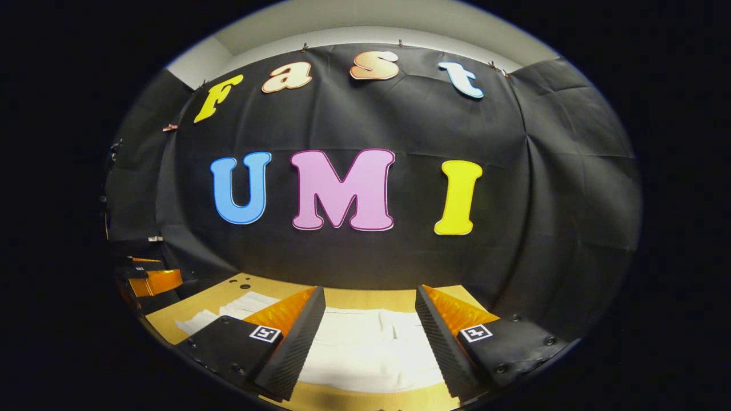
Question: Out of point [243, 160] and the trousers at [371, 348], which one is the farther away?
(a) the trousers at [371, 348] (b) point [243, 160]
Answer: (b) point [243, 160]

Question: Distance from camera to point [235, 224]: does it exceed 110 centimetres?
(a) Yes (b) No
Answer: (b) No

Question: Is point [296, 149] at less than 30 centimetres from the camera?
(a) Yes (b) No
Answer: (b) No

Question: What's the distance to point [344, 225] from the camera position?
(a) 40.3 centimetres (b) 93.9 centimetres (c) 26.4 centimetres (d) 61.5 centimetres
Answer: (d) 61.5 centimetres

